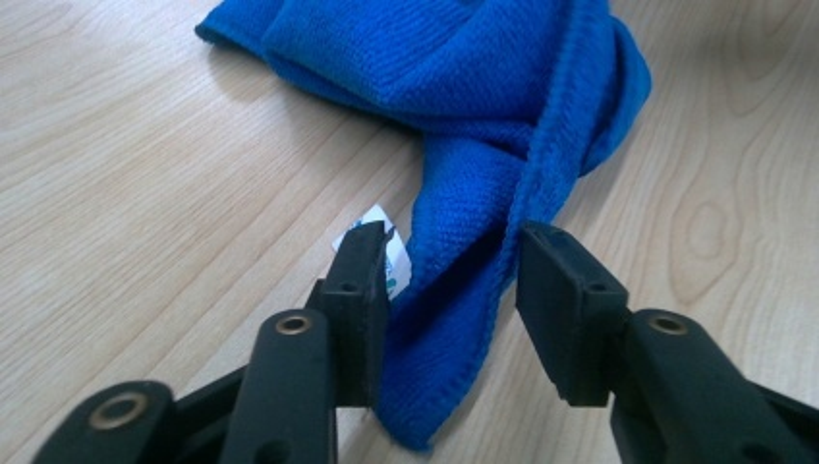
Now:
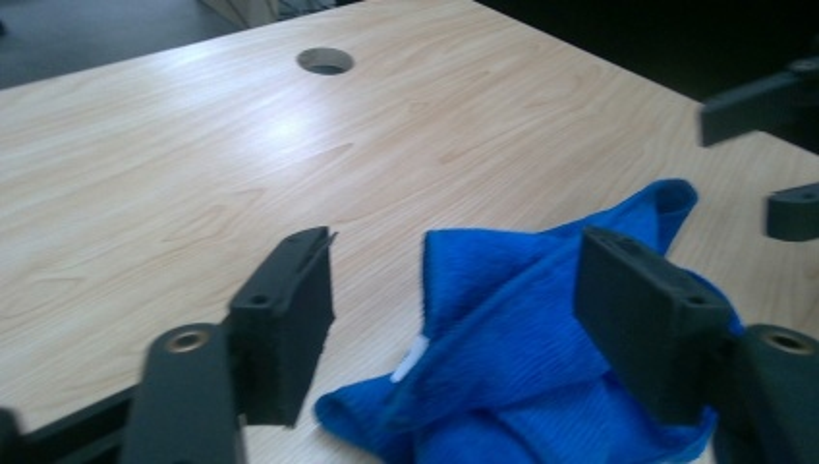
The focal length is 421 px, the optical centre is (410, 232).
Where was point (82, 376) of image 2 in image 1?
out of view
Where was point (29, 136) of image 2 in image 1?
out of view
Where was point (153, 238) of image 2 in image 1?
out of view
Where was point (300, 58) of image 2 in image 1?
out of view
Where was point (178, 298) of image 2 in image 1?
[21, 98]
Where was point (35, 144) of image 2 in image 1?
out of view
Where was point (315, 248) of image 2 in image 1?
on the gripper
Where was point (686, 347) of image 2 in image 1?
on the gripper
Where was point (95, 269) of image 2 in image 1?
out of view
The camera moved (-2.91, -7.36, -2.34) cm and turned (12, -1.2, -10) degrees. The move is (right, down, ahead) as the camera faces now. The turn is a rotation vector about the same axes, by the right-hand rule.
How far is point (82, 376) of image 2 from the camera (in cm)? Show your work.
In image 1: out of view, so can't triangulate
Depth by eye: about 17.0 cm
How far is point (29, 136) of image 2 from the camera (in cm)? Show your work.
In image 1: out of view, so can't triangulate
Depth by eye: about 25.7 cm
